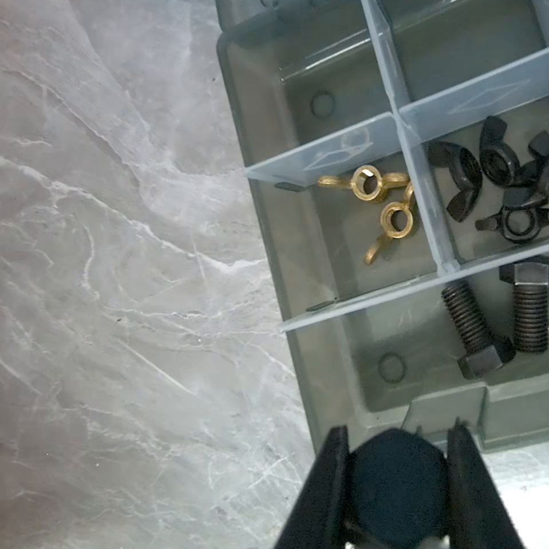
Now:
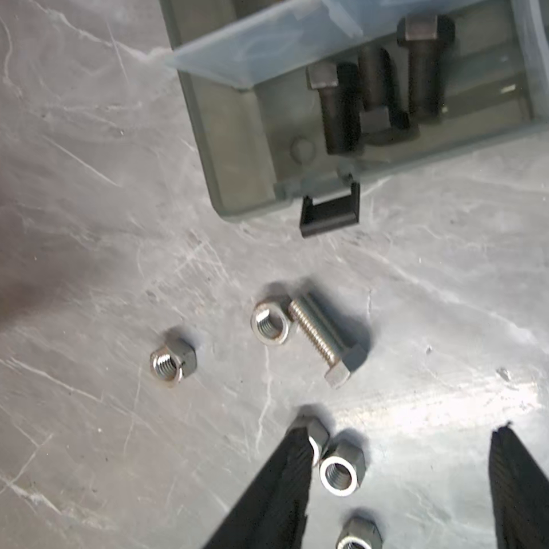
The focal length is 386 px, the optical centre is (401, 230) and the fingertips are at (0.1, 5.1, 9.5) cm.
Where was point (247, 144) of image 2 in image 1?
[333, 359]
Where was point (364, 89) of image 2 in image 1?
[466, 323]
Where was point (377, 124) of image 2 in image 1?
[485, 363]
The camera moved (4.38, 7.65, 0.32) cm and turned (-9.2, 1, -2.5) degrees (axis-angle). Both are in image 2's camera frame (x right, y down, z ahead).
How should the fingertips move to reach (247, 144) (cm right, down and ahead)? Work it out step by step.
Same point in image 1: (333, 359)
Lens distortion: small, but non-square pixels can throw off triangulation
Estimated depth ≈ 20.7 cm
Right of the camera ≈ -8.3 cm
Down from the camera ≈ -4.3 cm
From the fingertips = (right, down, depth) − fingertips = (-8.3, -4.3, 20.7) − (0.1, 5.1, 9.5) = (-8.4, -9.4, 11.2) cm
Between the fingers? no
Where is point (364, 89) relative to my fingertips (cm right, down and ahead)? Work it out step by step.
Same point in image 1: (466, 323)
Lens distortion: small, but non-square pixels can throw off triangulation
Estimated depth ≈ 18.5 cm
Right of the camera ≈ -1.8 cm
Down from the camera ≈ -6.3 cm
From the fingertips = (right, down, depth) − fingertips = (-1.8, -6.3, 18.5) − (0.1, 5.1, 9.5) = (-1.9, -11.4, 9.0) cm
Between the fingers? no
